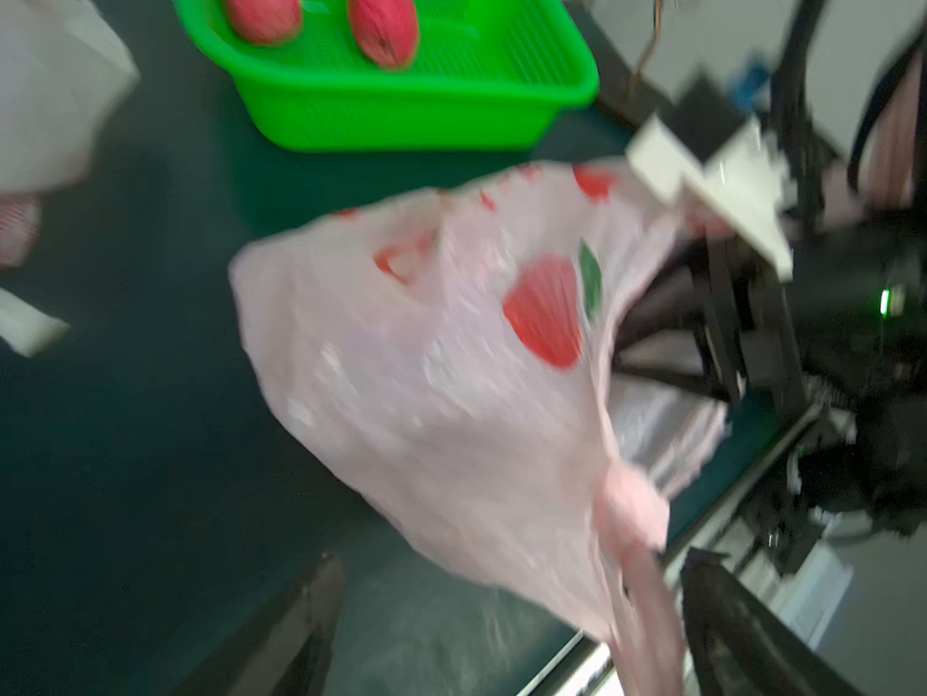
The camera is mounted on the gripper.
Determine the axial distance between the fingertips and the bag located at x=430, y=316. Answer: 10.6 centimetres or so.
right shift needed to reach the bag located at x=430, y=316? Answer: No
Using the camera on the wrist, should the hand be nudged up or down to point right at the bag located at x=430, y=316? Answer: Looks like up.
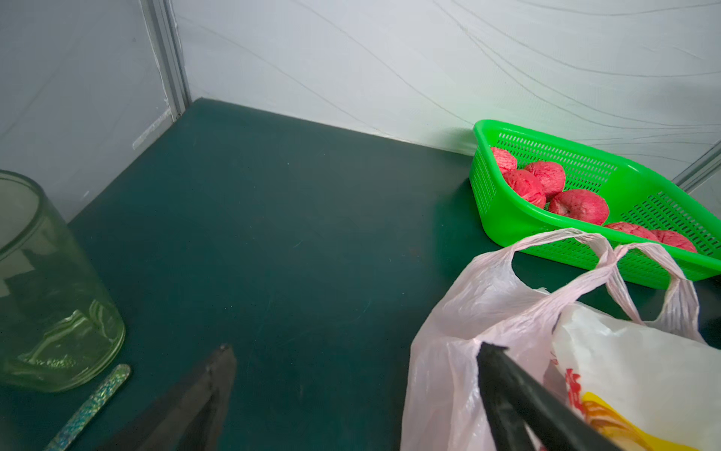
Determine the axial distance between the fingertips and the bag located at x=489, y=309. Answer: 11.5 centimetres or so.
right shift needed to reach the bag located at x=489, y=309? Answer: Yes
